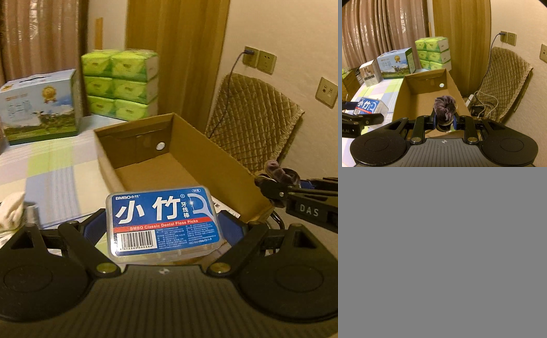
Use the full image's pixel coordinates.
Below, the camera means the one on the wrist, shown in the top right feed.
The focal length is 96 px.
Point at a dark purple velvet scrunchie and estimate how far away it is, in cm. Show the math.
Pixel: (445, 109)
Edges: (434, 111), (456, 110)
Apparent span = sqrt((456 - 434)^2 + (111 - 110)^2) = 22 px
Physical span: about 2.8 cm
Depth = focal length * physical span / apparent span = 96 * 2.8 / 22 = 12.2 cm
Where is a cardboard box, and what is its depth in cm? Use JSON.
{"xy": [423, 97], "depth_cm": 50.5}
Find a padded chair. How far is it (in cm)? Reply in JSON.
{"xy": [508, 82], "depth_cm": 56.0}
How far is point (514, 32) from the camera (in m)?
0.439
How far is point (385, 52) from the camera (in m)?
0.666
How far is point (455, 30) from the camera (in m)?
0.659
